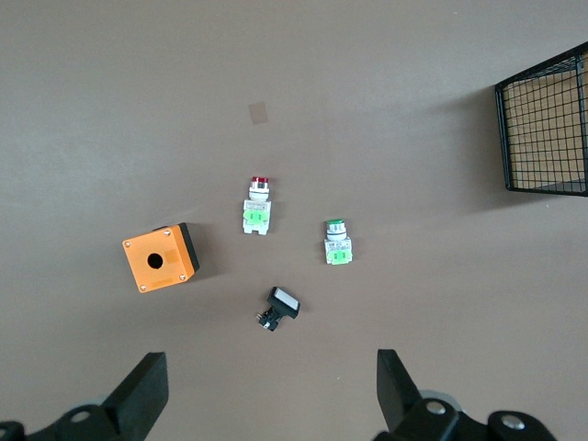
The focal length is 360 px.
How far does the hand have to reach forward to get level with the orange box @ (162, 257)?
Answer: 32.8 centimeters.
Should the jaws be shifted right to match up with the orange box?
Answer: No.
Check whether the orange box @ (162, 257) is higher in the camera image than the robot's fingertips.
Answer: Yes.
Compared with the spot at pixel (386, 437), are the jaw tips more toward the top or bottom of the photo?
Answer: Top.
